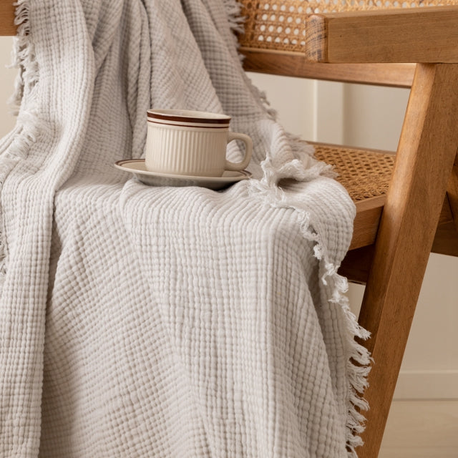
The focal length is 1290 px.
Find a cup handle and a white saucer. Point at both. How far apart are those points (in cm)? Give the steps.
Cup handle: at (247, 151), depth ≈ 146.0 cm
White saucer: at (179, 179), depth ≈ 140.1 cm
Offset in the image plane ≈ 8.4 cm
Depth offset = 146.0 - 140.1 = 5.9 cm
Total distance = √(offset in the image plane² + depth offset²) = √(8.4² + 5.9²) = 10.3 cm
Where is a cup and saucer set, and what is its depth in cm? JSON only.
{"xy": [189, 150], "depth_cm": 139.5}
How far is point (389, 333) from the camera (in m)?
1.377
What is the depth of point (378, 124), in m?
2.150
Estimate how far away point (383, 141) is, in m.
2.156
